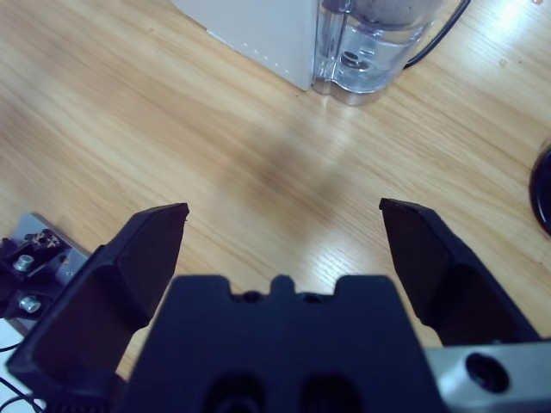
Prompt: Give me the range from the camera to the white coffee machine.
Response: ~18.3 centimetres

